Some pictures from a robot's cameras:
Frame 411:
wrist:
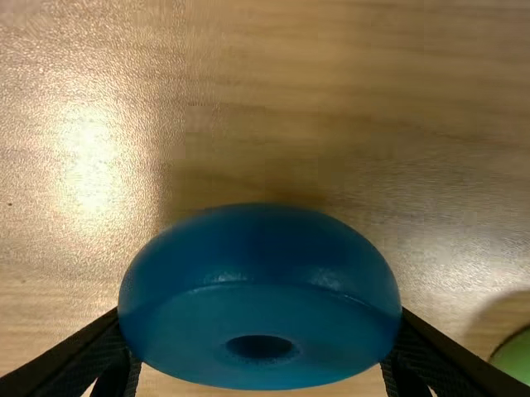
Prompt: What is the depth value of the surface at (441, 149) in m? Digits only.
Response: 0.091

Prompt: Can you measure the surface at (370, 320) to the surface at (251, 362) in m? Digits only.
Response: 0.034

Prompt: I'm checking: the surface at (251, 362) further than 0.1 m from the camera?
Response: no

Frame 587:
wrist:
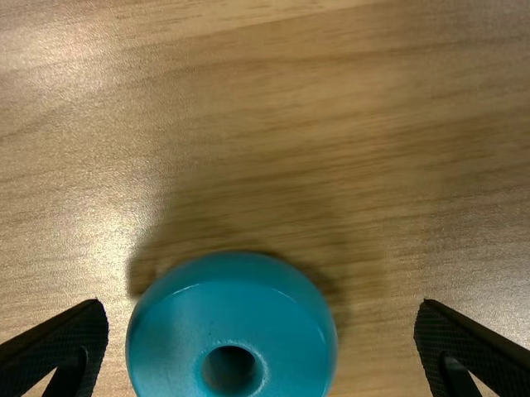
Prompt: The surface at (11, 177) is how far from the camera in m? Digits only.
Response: 0.099

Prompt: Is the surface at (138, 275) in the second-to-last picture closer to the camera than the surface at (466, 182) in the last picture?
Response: yes

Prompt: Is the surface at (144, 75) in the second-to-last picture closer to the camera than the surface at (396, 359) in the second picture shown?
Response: yes

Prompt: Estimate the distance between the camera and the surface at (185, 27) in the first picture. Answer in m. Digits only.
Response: 0.074

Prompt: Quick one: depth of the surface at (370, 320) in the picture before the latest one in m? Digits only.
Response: 0.070

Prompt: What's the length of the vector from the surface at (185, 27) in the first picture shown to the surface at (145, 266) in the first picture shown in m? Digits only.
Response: 0.055

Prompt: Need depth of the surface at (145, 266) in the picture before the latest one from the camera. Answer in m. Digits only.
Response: 0.071

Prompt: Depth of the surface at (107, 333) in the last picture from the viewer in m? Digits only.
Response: 0.096

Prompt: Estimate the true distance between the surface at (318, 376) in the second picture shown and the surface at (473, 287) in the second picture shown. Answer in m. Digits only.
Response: 0.059

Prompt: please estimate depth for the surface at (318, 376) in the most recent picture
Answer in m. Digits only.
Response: 0.090

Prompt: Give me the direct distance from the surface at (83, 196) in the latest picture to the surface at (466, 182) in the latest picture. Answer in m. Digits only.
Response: 0.118

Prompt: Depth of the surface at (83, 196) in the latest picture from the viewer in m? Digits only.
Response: 0.100

